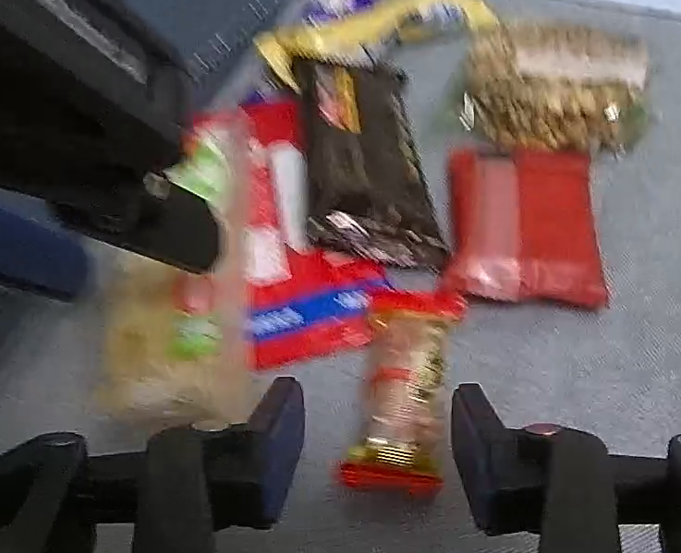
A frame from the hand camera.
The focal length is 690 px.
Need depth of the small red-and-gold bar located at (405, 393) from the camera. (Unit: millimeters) 193 mm
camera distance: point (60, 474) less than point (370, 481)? Yes
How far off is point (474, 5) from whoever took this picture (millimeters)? 336 mm
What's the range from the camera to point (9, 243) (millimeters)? 163 mm
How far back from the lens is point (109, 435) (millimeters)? 204 mm
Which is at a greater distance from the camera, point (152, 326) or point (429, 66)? Point (429, 66)
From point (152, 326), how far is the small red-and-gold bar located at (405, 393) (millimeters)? 73 mm
